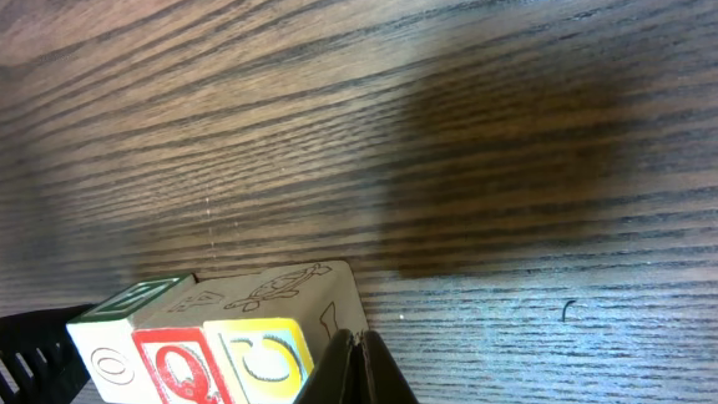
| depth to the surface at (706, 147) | 3.1 inches |
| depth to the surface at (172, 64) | 4.6 inches |
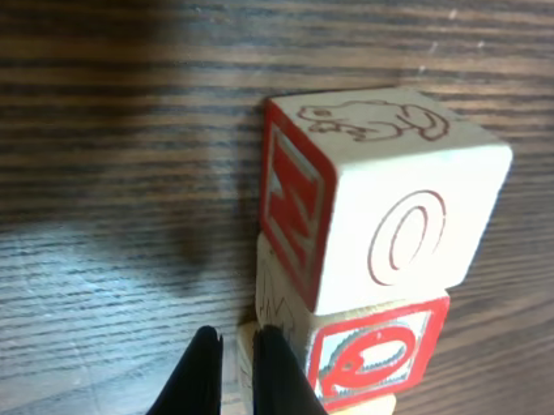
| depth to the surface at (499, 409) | 8.4 inches |
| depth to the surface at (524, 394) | 8.3 inches |
